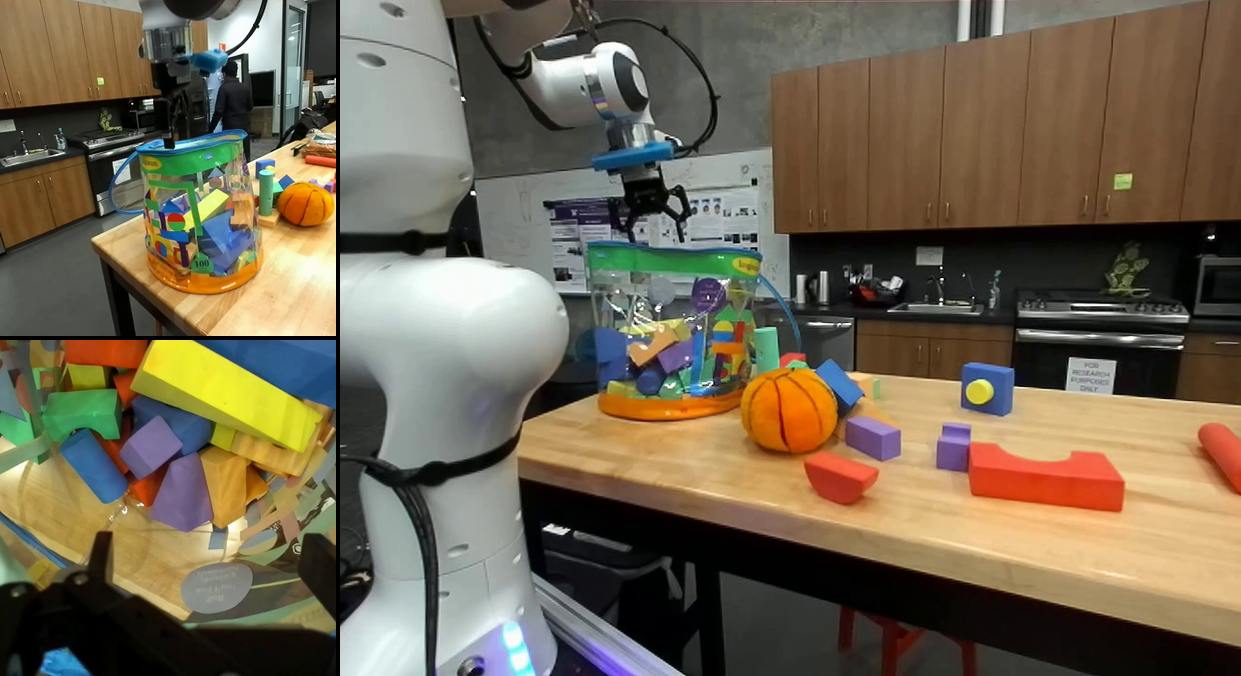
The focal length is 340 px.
> So which is further, point column 30, row 486 or the tapered purple block located at column 182, row 496?
Point column 30, row 486
> How far away from the viewer does point column 282, row 370 sit? A rough figure will do.
Approximately 274 millimetres
> At what distance from the camera does point column 38, row 451 appear? A rough figure will do.
Approximately 304 millimetres
> From where this photo was taken, how far away is point column 203, row 599? A rough figure will do.
Approximately 275 millimetres
> Give me the depth of point column 193, row 637. A rough figure will do.
Approximately 81 millimetres
> Tell me the distance from the viewpoint to point column 94, row 423. A rough figure will do.
Approximately 349 millimetres
> Estimate depth: point column 89, row 529. A rough figure will do.
Approximately 494 millimetres
